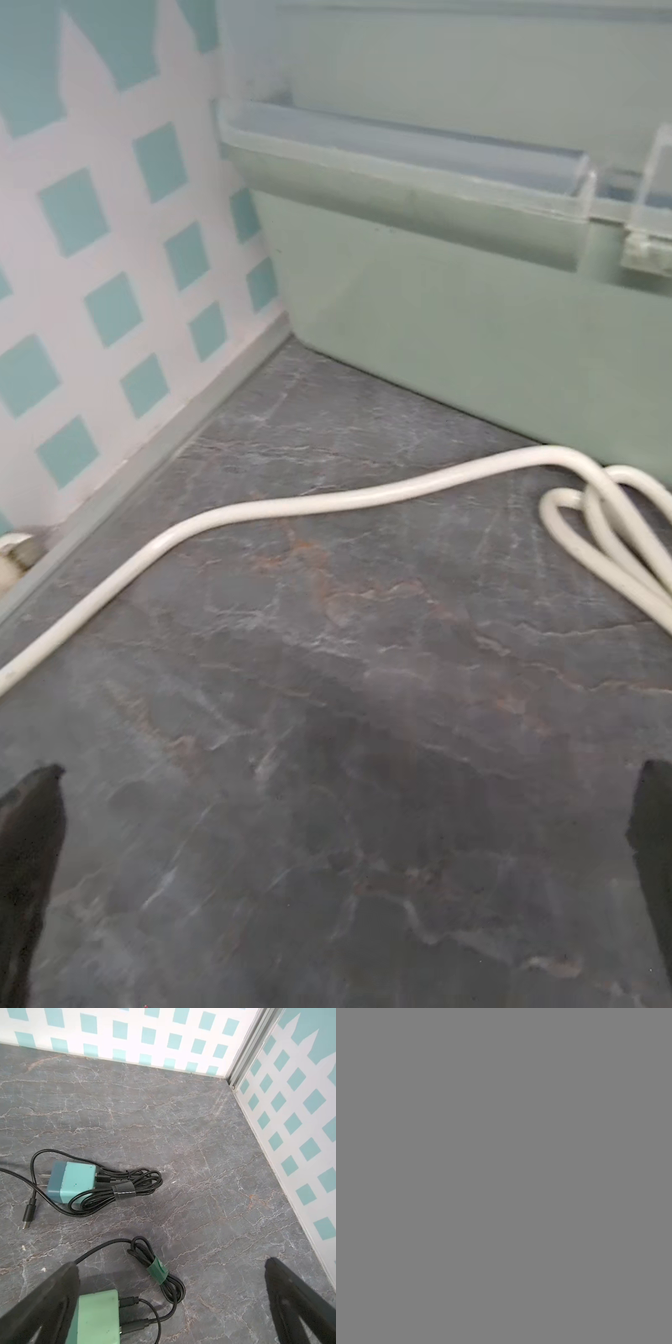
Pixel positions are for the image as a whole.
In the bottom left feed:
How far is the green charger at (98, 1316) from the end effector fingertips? 10.6cm
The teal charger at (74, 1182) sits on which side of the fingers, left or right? Left
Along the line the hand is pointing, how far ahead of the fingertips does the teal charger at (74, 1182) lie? 12.2cm
